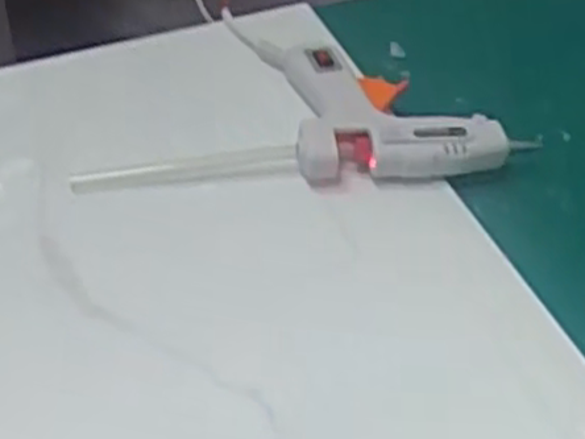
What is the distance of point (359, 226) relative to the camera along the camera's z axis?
0.523 m

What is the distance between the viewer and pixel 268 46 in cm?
60.7

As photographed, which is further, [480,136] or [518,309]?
[480,136]

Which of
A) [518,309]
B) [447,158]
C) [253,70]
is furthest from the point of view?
[253,70]

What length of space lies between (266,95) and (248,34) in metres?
0.055

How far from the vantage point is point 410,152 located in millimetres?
532

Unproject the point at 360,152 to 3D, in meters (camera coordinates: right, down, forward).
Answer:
(0.038, -0.038, 0.546)

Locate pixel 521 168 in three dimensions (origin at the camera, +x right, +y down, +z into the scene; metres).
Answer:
(0.134, -0.030, 0.562)

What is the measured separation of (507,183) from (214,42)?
8.17 inches

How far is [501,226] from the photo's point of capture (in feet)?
1.802

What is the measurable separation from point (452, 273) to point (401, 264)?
1.08 inches

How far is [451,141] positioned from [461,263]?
71mm

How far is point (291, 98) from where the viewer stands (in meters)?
0.590

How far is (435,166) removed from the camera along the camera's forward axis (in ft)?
1.768

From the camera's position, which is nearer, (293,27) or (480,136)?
(480,136)

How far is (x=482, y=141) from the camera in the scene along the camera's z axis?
1.779ft

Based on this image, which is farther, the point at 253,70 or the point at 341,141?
the point at 253,70

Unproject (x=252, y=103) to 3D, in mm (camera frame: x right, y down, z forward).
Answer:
(-24, -69, 583)

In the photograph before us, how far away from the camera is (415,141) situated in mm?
529

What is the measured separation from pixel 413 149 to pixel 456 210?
0.135 ft

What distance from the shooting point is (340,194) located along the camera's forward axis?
542mm

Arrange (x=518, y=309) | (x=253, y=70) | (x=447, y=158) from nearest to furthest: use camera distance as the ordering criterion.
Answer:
(x=518, y=309) < (x=447, y=158) < (x=253, y=70)

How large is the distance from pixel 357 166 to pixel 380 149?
0.77 inches
